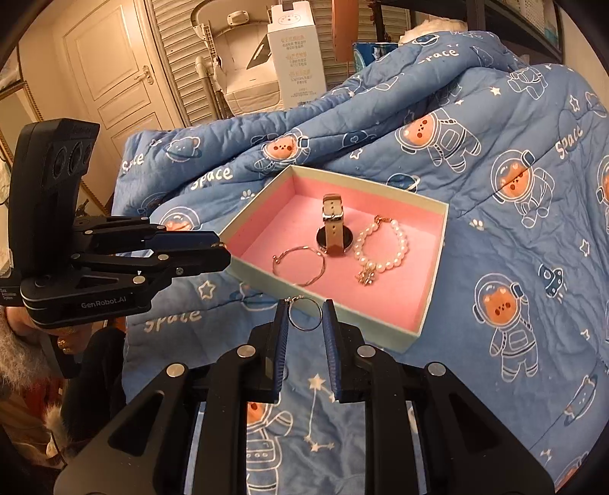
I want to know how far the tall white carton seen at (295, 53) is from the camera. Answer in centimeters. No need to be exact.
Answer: Approximately 42 cm.
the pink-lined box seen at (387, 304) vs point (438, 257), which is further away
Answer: Probably the pink-lined box seen at (387, 304).
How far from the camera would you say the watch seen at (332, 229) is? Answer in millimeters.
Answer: Roughly 219 mm from the viewpoint.
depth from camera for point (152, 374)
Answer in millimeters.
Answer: Estimated at 173 mm.
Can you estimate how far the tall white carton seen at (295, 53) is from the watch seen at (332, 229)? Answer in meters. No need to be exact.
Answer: Looks like 0.48 m.
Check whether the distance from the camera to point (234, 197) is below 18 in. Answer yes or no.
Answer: yes
